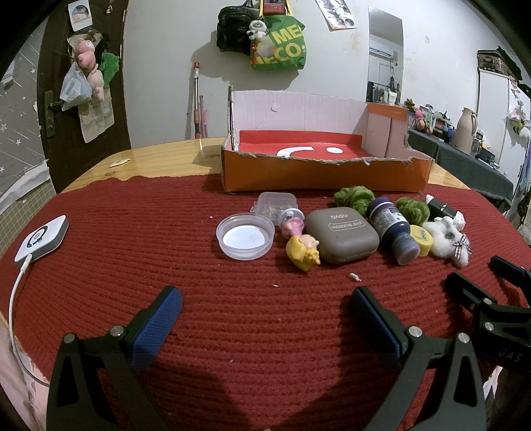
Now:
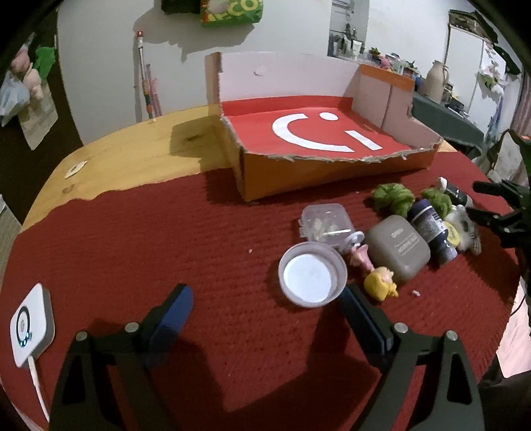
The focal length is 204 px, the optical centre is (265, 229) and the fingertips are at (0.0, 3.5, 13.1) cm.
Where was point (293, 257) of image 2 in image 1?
[237, 225]
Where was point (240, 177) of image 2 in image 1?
[222, 171]
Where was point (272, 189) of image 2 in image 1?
[246, 183]
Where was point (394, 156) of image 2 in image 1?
[356, 161]
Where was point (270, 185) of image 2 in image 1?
[243, 179]
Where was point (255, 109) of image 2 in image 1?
[268, 139]
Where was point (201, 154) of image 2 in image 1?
[214, 165]
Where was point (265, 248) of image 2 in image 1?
[223, 218]
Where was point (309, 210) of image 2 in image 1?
[265, 195]
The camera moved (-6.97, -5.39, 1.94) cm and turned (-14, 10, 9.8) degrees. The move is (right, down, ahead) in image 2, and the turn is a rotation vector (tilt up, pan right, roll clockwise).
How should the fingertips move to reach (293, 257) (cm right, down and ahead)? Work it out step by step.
Same point in image 1: (237, 225)
Lens distortion: small
Without the rotation = (237, 225) rotated by (14, -10, -9.8) degrees = (193, 181)
Shift in x = 193 - 293 = -100 px
Pixels from centre = 193 - 265 = -72 px
Depth = (focal length × move right - pixels from centre × move ahead) / shift = (204 × (-6.97) - (-72) × 1.94) / (-100) = (-1421.88 - (-139.68)) / (-100) = -1282.2 / (-100) = 12.8 cm
Right of the camera = (x - centre x) × depth / focal length = (293 - 265) × 12.8 / 204 = 1.8 cm
Down from the camera = (y - centre y) × depth / focal length = (257 - 229) × 12.8 / 204 = 1.8 cm
Offset = (right, down, depth) - fingertips = (1.8, 1.8, 12.8) - (0.0, 3.5, 13.1) = (1.8, -1.7, -0.3) cm
If I closed now, would that point be between the fingertips? maybe
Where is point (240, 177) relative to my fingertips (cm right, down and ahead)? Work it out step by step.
Same point in image 1: (222, 171)
Lens distortion: small
Without the rotation = (222, 171) rotated by (14, -10, -9.8) degrees = (160, 120)
Shift in x = 160 - 240 = -80 px
Pixels from centre = 160 - 265 = -105 px
Depth = (focal length × move right - pixels from centre × move ahead) / shift = (204 × (-6.97) - (-105) × 1.94) / (-80) = (-1421.88 - (-203.7)) / (-80) = -1218.18 / (-80) = 15.2 cm
Right of the camera = (x - centre x) × depth / focal length = (240 - 265) × 15.2 / 204 = -1.9 cm
Down from the camera = (y - centre y) × depth / focal length = (177 - 229) × 15.2 / 204 = -3.9 cm
Offset = (right, down, depth) - fingertips = (-1.9, -3.9, 15.2) - (0.0, 3.5, 13.1) = (-1.9, -7.4, 2.1) cm
If I closed now, would that point be between the fingertips? no
